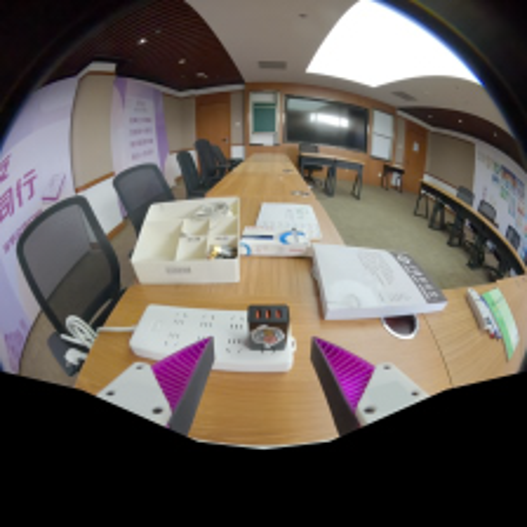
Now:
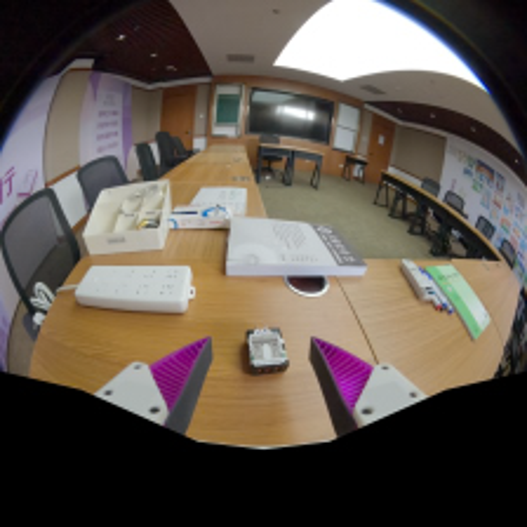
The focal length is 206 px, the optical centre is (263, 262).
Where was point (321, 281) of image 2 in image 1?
[411, 319]
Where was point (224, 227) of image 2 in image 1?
[306, 255]
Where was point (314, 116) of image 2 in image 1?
[348, 123]
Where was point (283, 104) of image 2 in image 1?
[318, 111]
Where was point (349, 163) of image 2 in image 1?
[387, 172]
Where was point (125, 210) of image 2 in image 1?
[188, 233]
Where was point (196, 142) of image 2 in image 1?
[234, 150]
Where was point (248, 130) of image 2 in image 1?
[285, 139]
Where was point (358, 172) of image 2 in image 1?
[396, 181]
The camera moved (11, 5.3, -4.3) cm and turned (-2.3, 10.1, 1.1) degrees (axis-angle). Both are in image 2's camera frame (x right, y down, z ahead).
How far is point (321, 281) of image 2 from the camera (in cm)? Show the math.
In image 1: (411, 319)
Lens distortion: too large to triangulate
Depth ≈ 38.2 cm
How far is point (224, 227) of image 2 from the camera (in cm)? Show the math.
In image 1: (306, 255)
Lens distortion: small
With the camera's turn undone = (306, 255) rotated by (2.3, -10.1, -1.1) degrees = (269, 246)
Disparity in x = 269 − 224 = 45 px
Pixels from centre = 269 − 263 = 6 px
Depth = (focal length × move right − pixels from centre × move ahead) / disparity = (206 × 11 − 6 × (-4.3)) / 45 = (2266 − (-25.8)) / 45 = 2291.8 / 45 = 50.9 cm
